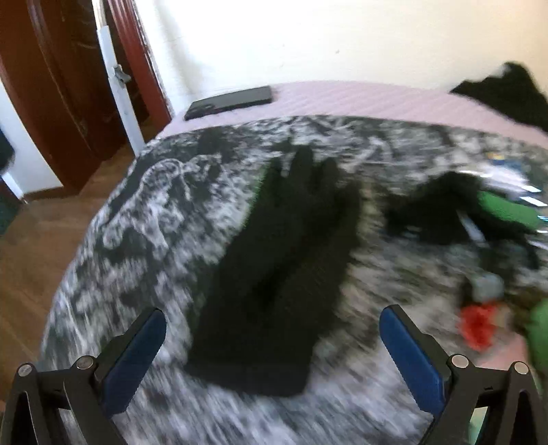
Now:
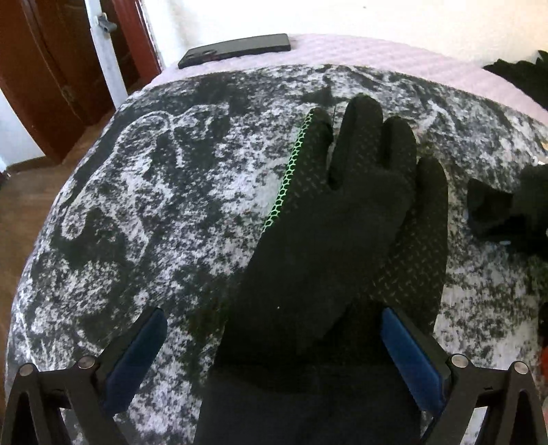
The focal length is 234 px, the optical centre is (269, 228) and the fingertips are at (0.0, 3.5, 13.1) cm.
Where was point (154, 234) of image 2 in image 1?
[171, 242]
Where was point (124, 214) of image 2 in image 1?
[151, 231]
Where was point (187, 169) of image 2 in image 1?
[192, 201]
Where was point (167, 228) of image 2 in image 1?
[180, 238]
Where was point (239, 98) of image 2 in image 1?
[228, 150]
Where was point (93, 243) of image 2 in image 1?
[129, 249]
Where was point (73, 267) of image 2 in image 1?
[113, 265]
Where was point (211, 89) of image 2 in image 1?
[208, 141]
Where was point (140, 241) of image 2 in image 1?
[163, 246]
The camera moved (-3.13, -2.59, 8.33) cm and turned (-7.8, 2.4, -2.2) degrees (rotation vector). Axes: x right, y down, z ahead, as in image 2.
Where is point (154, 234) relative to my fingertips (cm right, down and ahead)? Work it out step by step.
Match in image 1: (171, 242)
Lens distortion: small
Corrected for the turn = (171, 242) rotated by (7.8, -2.4, 2.2) degrees = (159, 206)
Parallax in y = 206 - 234 = -28 px
Pixels from centre = 206 - 228 = -22 px
Depth = (focal length * move down - pixels from centre * move ahead) / parallax = (234 * (-2.59) - (-22) * 8.33) / (-28) = (-606.06 - (-183.26)) / (-28) = -422.8 / (-28) = 15.1 cm
Right of the camera ≈ -8.1 cm
Down from the camera ≈ 0.5 cm
Offset = (right, down, depth) - fingertips = (-8.1, 0.5, 15.1) - (0.0, 3.5, 13.1) = (-8.1, -3.0, 2.0) cm
Between the fingers? no
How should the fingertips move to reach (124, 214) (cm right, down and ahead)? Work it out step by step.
Match in image 1: (151, 231)
Lens distortion: large, but it mostly cancels out here
Corrected for the turn = (151, 231) rotated by (7.8, -2.4, 2.2) degrees = (138, 194)
Parallax in y = 194 - 214 = -20 px
Pixels from centre = 194 - 228 = -34 px
Depth = (focal length * move down - pixels from centre * move ahead) / parallax = (234 * (-2.59) - (-34) * 8.33) / (-20) = (-606.06 - (-283.22)) / (-20) = -322.84 / (-20) = 16.1 cm
Right of the camera ≈ -11.6 cm
Down from the camera ≈ -1.1 cm
Offset = (right, down, depth) - fingertips = (-11.6, -1.1, 16.1) - (0.0, 3.5, 13.1) = (-11.6, -4.6, 3.0) cm
Between the fingers? no
